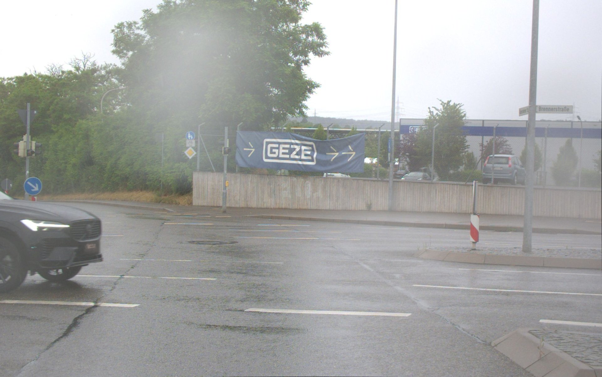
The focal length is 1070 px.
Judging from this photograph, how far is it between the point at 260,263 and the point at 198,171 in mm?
31146

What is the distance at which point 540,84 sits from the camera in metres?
19.7

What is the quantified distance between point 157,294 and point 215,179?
33.2 metres

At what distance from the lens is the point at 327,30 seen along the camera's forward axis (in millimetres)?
50515

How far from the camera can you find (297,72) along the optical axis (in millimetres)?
47586

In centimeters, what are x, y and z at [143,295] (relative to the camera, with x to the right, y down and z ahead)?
(-195, 138, 1345)

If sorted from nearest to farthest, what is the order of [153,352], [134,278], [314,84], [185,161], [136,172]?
[153,352] → [134,278] → [314,84] → [185,161] → [136,172]

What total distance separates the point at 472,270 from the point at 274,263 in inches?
136

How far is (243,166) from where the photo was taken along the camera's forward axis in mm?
49036

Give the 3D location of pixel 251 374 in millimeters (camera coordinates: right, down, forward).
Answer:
(-356, 1417, 8085)

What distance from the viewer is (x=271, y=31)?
47.8m

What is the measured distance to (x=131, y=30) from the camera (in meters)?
58.9

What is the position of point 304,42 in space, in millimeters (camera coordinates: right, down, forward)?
(273, -6584, 50120)

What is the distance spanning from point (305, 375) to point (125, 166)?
207 ft

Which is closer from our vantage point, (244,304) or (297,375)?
(297,375)

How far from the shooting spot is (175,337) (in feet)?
32.7

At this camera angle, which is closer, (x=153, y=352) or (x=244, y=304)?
(x=153, y=352)

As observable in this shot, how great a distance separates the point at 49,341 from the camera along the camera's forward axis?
975 cm

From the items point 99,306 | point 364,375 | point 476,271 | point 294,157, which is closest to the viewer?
point 364,375

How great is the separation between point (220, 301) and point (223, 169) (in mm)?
35727

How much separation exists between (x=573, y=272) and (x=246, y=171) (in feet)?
94.1

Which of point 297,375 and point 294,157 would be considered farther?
point 294,157

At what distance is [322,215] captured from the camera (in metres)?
36.5
